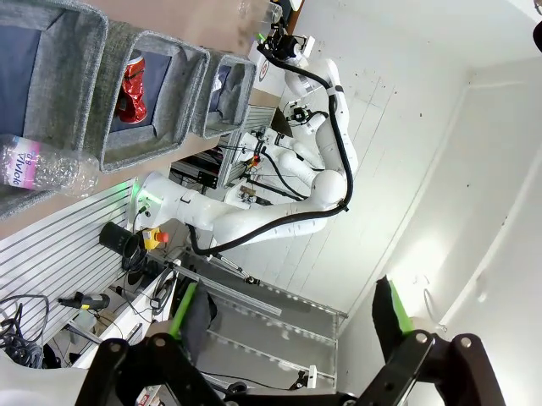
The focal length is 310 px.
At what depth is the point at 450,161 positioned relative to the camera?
2.98 metres

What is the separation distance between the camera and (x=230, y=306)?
3.86 meters

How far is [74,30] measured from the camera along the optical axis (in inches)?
10.45

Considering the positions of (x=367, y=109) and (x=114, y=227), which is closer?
(x=114, y=227)

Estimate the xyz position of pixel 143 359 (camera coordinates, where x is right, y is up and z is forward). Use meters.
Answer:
(-0.046, -0.054, 0.093)

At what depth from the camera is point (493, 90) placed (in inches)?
93.05

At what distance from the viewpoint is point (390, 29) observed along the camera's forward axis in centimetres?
298.6

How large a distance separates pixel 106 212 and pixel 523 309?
6.709 feet

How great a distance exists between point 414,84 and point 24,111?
3.74 metres

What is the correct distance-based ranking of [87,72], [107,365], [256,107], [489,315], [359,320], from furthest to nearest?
[359,320]
[256,107]
[489,315]
[87,72]
[107,365]

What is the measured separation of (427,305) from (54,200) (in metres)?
2.71

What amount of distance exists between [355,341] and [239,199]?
8.112ft

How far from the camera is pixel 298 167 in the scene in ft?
6.78

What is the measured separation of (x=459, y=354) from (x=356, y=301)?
440.8 centimetres

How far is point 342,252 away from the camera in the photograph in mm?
3979

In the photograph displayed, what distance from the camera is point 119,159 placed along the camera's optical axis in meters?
0.48

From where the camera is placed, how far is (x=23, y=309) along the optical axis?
529 millimetres

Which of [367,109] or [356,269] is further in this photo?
[356,269]

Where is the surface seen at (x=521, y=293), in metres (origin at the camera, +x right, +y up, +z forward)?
(1.458, -0.503, 1.328)

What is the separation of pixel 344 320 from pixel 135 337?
3.71 metres

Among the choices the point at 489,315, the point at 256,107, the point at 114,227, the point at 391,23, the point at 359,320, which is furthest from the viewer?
the point at 359,320

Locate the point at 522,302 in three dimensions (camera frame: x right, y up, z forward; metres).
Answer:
(1.433, -0.547, 1.284)
